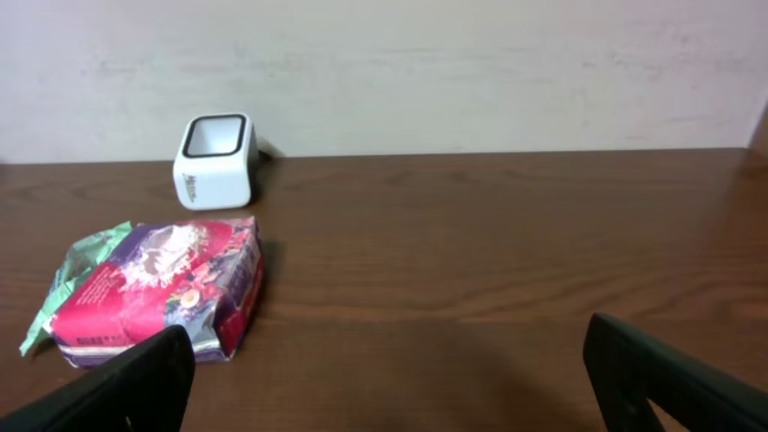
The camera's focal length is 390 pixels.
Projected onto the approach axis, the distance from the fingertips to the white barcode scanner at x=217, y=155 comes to 381 mm.
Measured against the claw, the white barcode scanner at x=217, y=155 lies left.
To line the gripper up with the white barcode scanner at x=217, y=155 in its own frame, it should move 198 mm to the left and 58 mm down.
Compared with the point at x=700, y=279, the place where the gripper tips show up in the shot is lower.
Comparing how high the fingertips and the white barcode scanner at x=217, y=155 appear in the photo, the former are lower.
